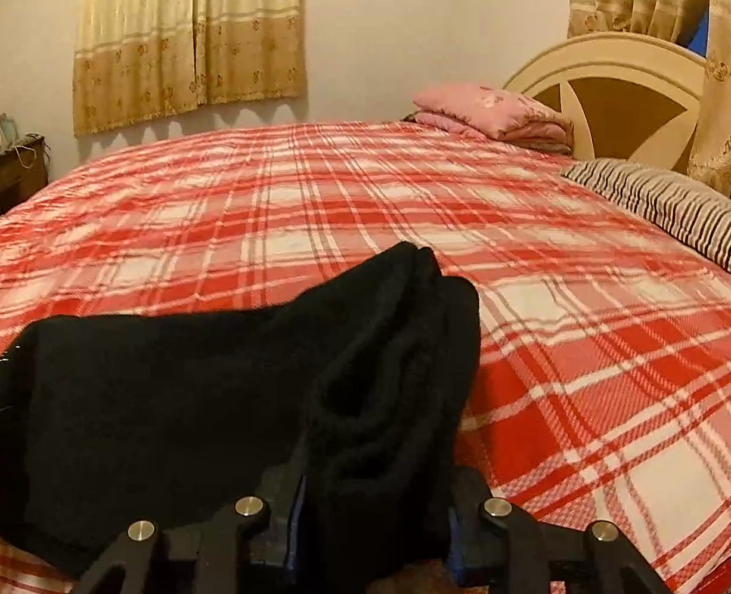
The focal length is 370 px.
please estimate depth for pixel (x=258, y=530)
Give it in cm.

roughly 6.5 centimeters

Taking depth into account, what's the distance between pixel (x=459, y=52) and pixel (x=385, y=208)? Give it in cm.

roughly 216.1 centimeters

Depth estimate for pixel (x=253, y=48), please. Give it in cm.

roughly 175.7 centimeters

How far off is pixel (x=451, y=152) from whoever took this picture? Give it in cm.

roughly 87.9 centimeters

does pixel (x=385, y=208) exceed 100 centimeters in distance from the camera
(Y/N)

N

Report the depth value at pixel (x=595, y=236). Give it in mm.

roughly 473 millimeters

